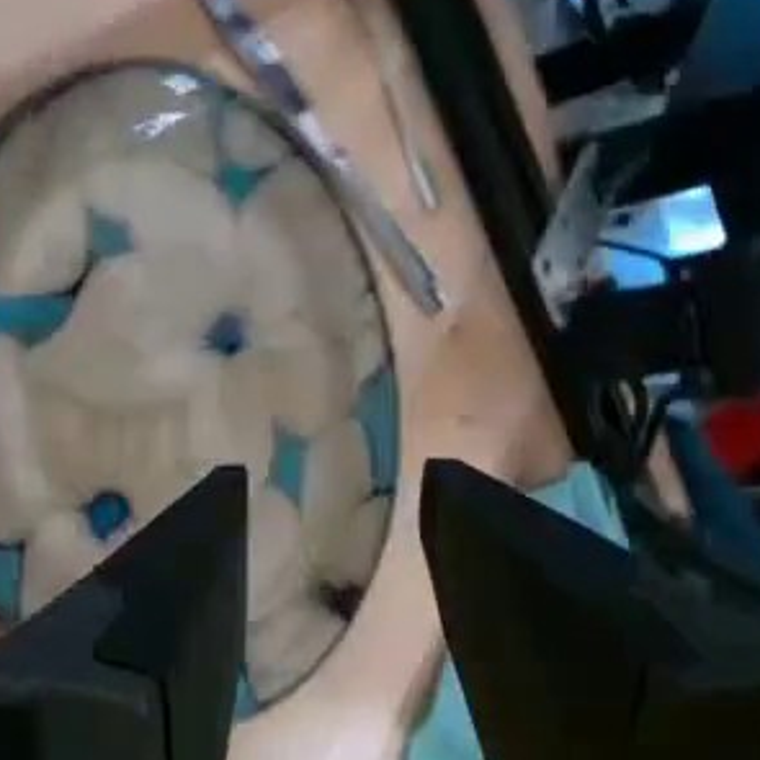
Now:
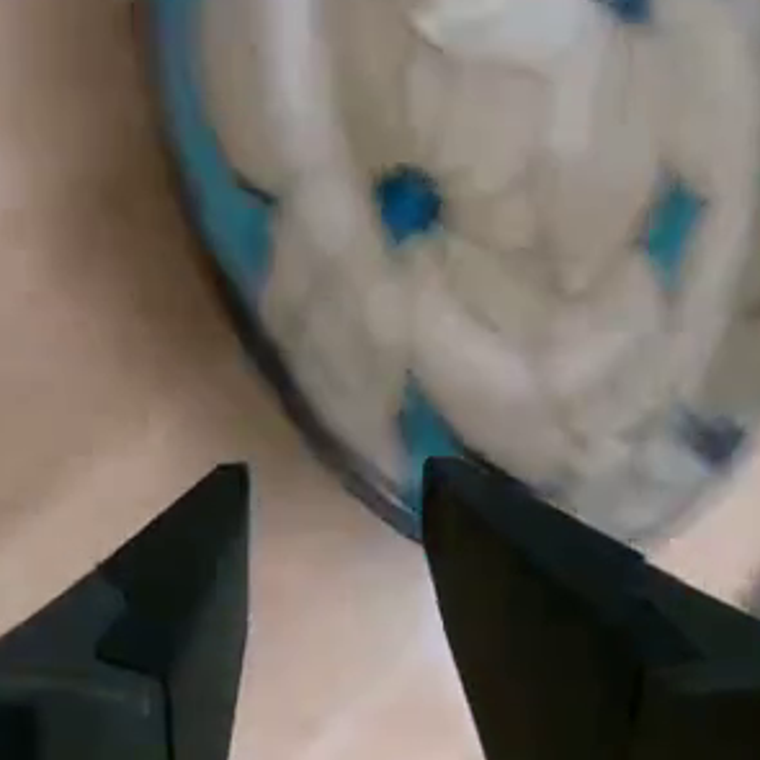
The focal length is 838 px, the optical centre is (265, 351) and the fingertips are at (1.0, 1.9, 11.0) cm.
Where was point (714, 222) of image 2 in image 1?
[313, 455]
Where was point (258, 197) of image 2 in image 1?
[11, 549]
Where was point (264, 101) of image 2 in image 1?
[5, 482]
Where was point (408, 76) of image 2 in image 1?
[93, 434]
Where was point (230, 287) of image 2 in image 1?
[0, 614]
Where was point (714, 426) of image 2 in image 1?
[341, 588]
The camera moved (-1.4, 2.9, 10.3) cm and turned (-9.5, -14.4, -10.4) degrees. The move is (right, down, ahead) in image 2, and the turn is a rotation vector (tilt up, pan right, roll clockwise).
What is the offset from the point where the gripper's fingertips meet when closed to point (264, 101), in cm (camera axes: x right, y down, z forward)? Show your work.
In image 1: (5, 482)
Lens distortion: small
Corrected for the turn = (5, 482) rotated by (9.5, 14.4, 10.4) degrees = (218, 312)
Shift in y = 312 − 101 = 211 px
Pixels from centre = 312 − 351 = -39 px
Depth = (focal length × move down − pixels from centre × move ahead) / shift = (838 × 2.9 − (-39) × 10.3) / 211 = (2430.2 − (-401.7)) / 211 = 2831.9 / 211 = 13.4 cm
Right of the camera = (x − centre x) × depth / focal length = (264 − 265) × 13.4 / 838 = 0.0 cm
Down from the camera = (y − centre y) × depth / focal length = (101 − 351) × 13.4 / 838 = -4.0 cm
Offset = (right, down, depth) − fingertips = (0.0, -4.0, 13.4) − (1.0, 1.9, 11.0) = (-1.0, -5.9, 2.4) cm
Between the fingers? no
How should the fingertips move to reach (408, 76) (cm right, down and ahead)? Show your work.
In image 1: (93, 434)
Lens distortion: small
Corrected for the turn = (93, 434) rotated by (9.5, 14.4, 10.4) degrees = (306, 282)
Shift in y = 282 − 76 = 206 px
Pixels from centre = 282 − 351 = -69 px
Depth = (focal length × move down − pixels from centre × move ahead) / shift = (838 × 2.9 − (-69) × 10.3) / 206 = (2430.2 − (-710.7)) / 206 = 3140.9 / 206 = 15.2 cm
Right of the camera = (x − centre x) × depth / focal length = (408 − 265) × 15.2 / 838 = 2.6 cm
Down from the camera = (y − centre y) × depth / focal length = (76 − 351) × 15.2 / 838 = -5.0 cm
Offset = (right, down, depth) − fingertips = (2.6, -5.0, 15.2) − (1.0, 1.9, 11.0) = (1.6, -6.9, 4.2) cm
Between the fingers? no
